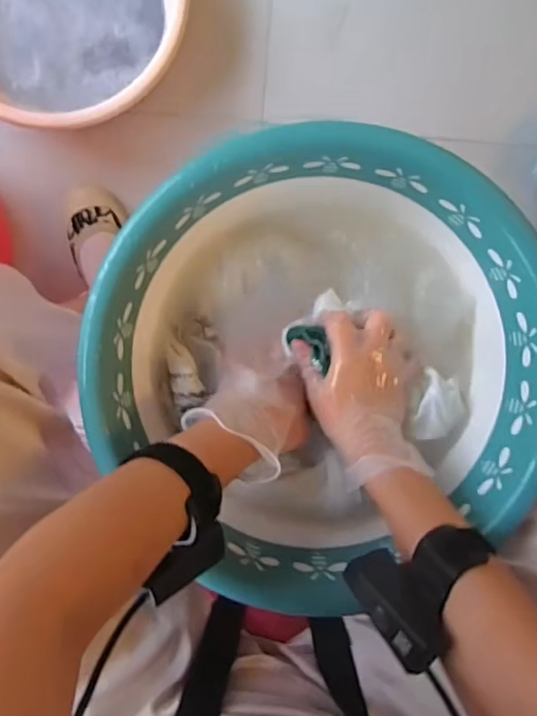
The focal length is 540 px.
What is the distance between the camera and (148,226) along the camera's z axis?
15.47 inches

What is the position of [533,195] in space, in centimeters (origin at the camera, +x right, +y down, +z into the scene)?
(38.2, -23.5, 76.8)

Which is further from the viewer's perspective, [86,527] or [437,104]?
[437,104]

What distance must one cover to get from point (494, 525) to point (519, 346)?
14.5 cm

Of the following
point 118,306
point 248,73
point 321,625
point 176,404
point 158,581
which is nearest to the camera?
point 158,581

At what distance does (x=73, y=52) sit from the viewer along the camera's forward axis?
68.2 centimetres

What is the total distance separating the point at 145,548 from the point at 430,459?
0.948 ft

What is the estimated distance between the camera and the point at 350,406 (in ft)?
1.52

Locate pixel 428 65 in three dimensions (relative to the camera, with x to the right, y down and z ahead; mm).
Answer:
(239, -438, 777)

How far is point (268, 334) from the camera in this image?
49.8 centimetres

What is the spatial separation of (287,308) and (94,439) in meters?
0.20

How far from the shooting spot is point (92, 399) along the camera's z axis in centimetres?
40.8

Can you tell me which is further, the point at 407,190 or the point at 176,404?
the point at 176,404

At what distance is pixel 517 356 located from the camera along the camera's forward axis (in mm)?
459

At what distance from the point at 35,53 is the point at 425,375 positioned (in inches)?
25.30

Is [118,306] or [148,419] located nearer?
[118,306]

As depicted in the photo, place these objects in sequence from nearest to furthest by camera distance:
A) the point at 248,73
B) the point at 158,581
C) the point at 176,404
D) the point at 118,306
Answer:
1. the point at 158,581
2. the point at 118,306
3. the point at 176,404
4. the point at 248,73

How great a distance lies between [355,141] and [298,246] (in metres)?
0.12

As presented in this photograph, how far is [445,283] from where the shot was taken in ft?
1.59

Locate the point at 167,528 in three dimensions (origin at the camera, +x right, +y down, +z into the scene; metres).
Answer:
(-0.061, 0.102, 0.334)

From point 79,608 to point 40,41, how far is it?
2.335 ft

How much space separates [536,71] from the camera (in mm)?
745

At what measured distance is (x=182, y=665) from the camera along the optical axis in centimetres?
45.1
